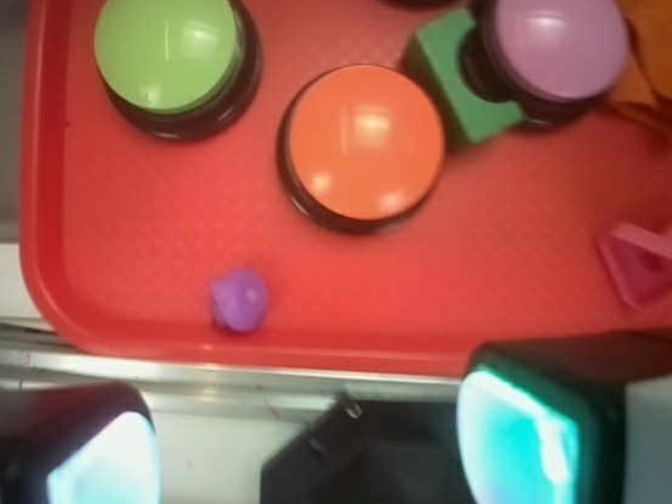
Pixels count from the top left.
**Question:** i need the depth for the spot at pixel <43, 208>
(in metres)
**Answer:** Maybe 0.210 metres.

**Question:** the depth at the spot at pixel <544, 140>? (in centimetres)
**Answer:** I'd estimate 23.3 centimetres.

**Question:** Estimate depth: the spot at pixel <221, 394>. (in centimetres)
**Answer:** Close to 22.3 centimetres.

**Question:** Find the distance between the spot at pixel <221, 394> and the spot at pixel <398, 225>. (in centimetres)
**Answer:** They're about 13.9 centimetres apart.

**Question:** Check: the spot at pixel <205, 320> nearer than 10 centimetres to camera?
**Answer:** No

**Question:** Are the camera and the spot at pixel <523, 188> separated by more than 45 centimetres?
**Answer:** No

